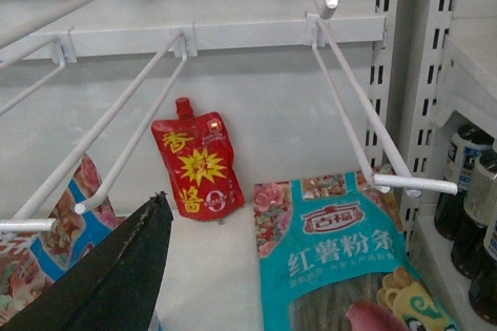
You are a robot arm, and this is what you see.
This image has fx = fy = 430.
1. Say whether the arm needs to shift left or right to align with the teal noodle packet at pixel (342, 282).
right
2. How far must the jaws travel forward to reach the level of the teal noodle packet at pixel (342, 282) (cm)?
21.8 cm
